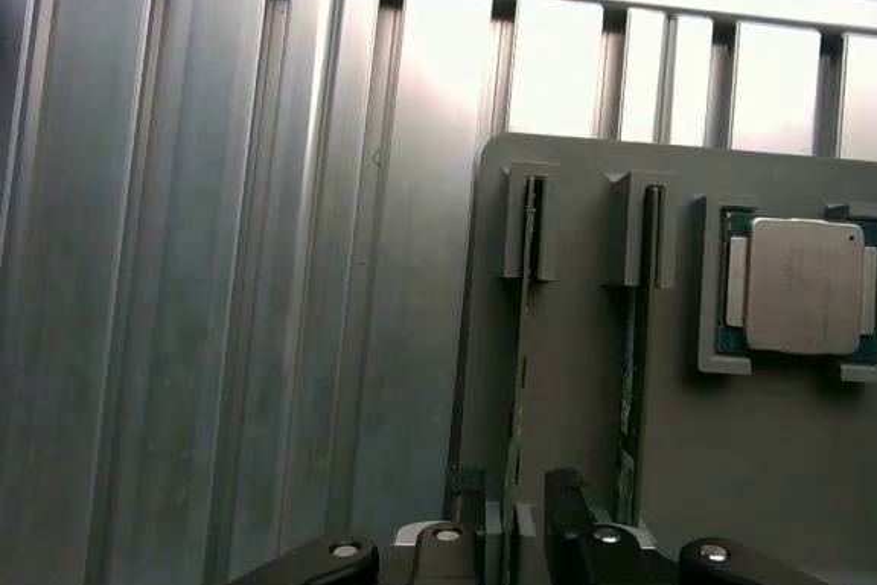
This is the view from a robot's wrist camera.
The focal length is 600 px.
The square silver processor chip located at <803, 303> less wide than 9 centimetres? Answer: Yes.
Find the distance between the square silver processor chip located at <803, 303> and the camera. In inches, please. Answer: It's 7.4 inches away.
